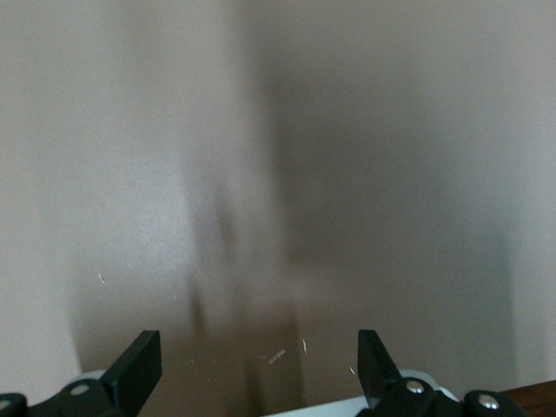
Please determine how far apart the surface at (217, 248) and the surface at (446, 234) are.
=> 18.7 centimeters
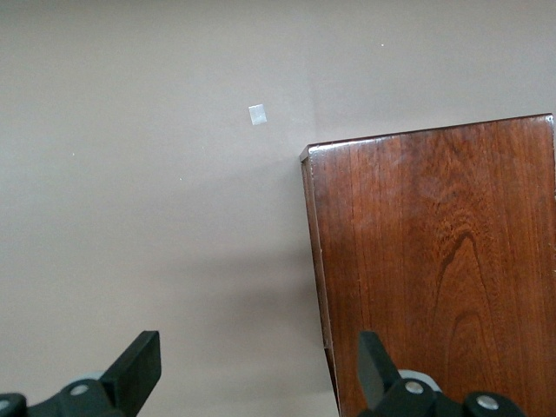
Please determine how far apart the surface at (392, 309) and the surface at (62, 41) are.
=> 63.5 centimeters
